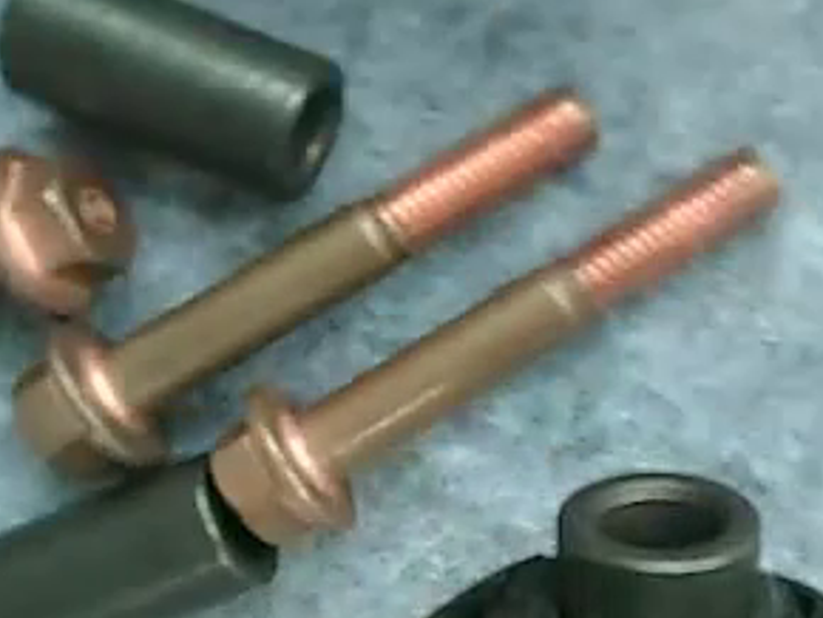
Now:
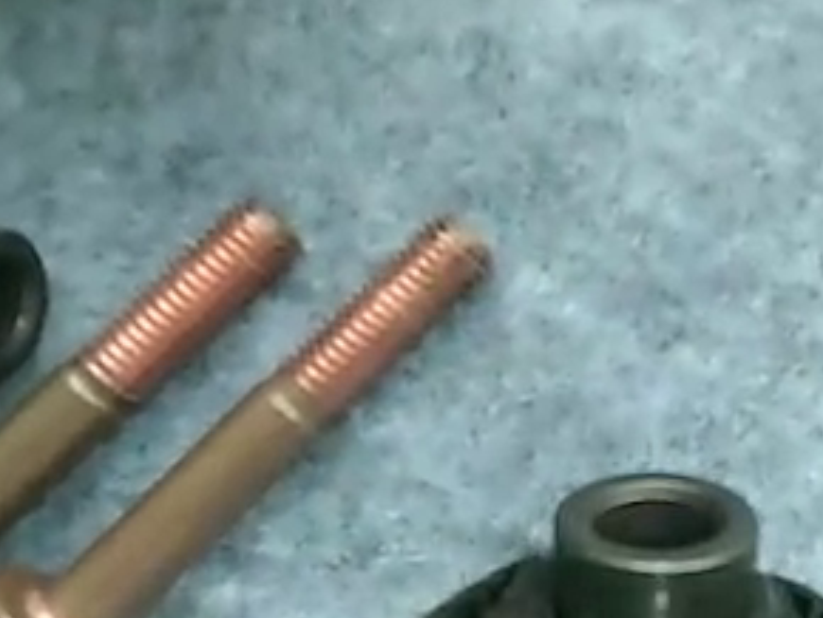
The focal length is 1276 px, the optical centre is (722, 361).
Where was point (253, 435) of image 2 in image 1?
[524, 316]
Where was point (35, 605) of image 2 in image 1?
[288, 429]
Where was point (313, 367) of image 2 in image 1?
[594, 265]
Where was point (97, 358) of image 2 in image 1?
[392, 208]
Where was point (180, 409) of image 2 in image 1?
[444, 269]
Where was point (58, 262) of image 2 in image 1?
[357, 96]
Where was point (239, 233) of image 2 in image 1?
[553, 118]
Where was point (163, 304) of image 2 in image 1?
[465, 170]
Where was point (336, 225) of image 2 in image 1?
[635, 128]
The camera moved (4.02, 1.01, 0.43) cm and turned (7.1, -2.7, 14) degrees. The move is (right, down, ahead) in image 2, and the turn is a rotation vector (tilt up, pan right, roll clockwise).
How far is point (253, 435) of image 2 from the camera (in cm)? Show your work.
Same point in image 1: (524, 316)
Lens distortion: small
Corrected for the turn = (524, 316) rotated by (-7.1, 2.7, -14) degrees = (598, 515)
Parallax in x = 598 - 253 = 345 px
Pixels from centre = 598 - 722 = -124 px
Depth = (focal length × move right - pixels from centre × move ahead) / parallax = (1276 × 4.02 - (-124) × 0.43) / 345 = (5129.52 - (-53.32)) / 345 = 5182.84 / 345 = 15.0 cm
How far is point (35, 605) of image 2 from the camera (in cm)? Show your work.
Same point in image 1: (288, 429)
Lens distortion: small
Corrected for the turn = (288, 429) rotated by (-7.1, 2.7, -14) degrees = (395, 683)
Parallax in x = 395 - 35 = 360 px
Pixels from centre = 395 - 722 = -327 px
Depth = (focal length × move right - pixels from centre × move ahead) / parallax = (1276 × 4.02 - (-327) × 0.43) / 360 = (5129.52 - (-140.61)) / 360 = 5270.13 / 360 = 14.6 cm
